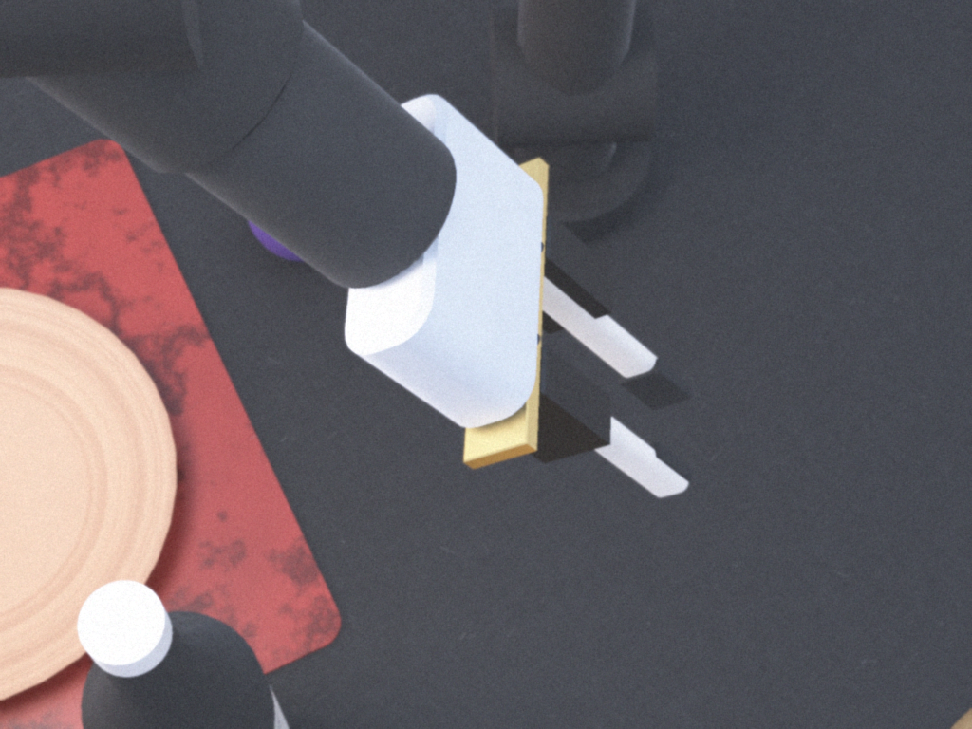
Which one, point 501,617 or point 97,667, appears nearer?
point 97,667

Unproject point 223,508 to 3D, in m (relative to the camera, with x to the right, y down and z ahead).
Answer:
(-0.143, 0.079, 0.932)

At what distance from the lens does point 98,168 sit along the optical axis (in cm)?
102.1

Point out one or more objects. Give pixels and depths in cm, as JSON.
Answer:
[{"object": "bottle", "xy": [168, 667], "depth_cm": 62.2}]

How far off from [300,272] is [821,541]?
0.33 metres

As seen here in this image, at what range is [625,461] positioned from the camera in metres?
0.57

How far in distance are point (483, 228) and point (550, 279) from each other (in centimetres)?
5.1

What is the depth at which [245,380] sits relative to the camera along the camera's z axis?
3.170 feet

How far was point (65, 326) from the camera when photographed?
0.95 m

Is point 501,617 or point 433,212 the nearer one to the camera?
point 433,212

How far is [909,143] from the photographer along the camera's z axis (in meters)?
1.03

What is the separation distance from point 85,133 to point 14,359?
15.8 centimetres

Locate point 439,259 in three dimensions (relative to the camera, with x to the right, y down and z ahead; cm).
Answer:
(-1.3, -3.0, 48.1)

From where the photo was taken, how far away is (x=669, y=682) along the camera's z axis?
89.6 centimetres

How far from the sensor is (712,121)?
1.04 metres

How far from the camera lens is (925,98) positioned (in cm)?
104.8

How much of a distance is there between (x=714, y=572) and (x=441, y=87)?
34.5 centimetres

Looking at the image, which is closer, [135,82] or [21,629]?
[135,82]
